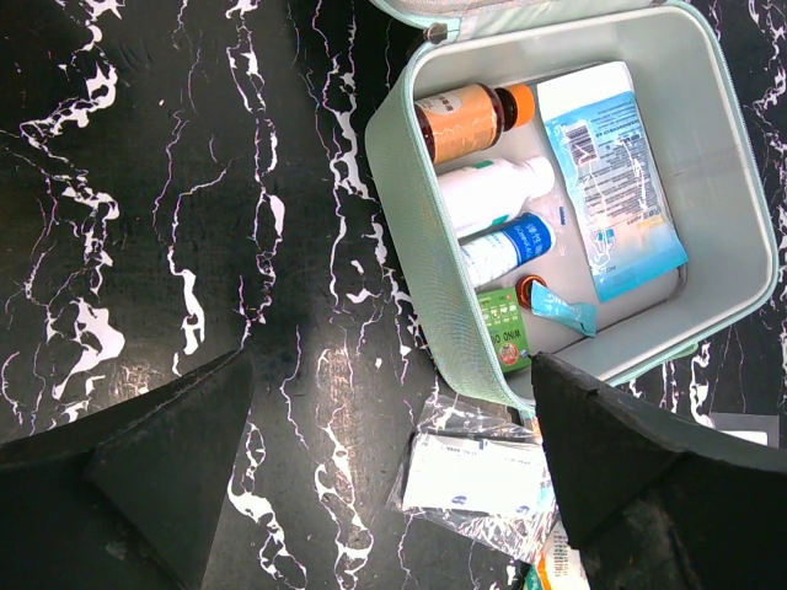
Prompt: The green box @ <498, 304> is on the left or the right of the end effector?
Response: right

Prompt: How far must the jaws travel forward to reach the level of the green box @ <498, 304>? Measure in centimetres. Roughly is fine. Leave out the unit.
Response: 13

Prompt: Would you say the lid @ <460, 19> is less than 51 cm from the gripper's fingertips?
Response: Yes.

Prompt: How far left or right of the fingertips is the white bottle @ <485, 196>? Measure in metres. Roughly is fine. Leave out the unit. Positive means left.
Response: -0.06

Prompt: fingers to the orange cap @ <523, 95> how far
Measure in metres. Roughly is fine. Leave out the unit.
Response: 0.26

